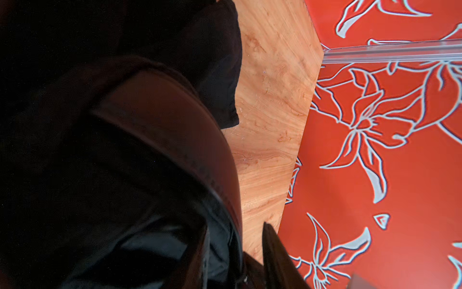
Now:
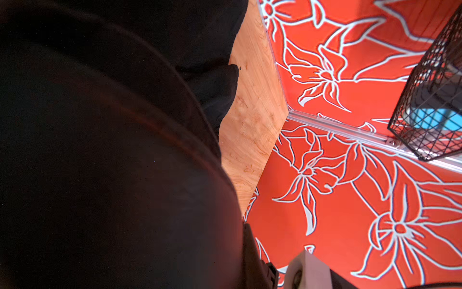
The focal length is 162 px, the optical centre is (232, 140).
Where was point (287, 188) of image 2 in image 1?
[338, 150]
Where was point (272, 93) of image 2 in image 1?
[297, 25]
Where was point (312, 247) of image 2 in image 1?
[385, 216]
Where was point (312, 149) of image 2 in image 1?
[366, 93]
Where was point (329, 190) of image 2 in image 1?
[401, 141]
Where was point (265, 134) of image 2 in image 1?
[297, 88]
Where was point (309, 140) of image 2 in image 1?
[359, 82]
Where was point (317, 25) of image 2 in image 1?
out of view
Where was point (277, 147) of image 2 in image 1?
[315, 104]
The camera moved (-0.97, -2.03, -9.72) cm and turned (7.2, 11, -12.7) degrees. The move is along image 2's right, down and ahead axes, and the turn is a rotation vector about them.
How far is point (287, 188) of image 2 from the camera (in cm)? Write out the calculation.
Match in image 1: (338, 150)
Lens distortion: small
Without the rotation = (338, 150) rotated by (-7.2, -11, 12.7) degrees = (294, 187)
Shift in x = 294 - 287 = 7 px, too small to triangulate
Depth by eye ≈ 68.9 cm
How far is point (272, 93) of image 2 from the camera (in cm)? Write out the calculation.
Match in image 1: (297, 25)
Lens distortion: small, but non-square pixels can throw off triangulation
Depth by eye ≈ 49.6 cm
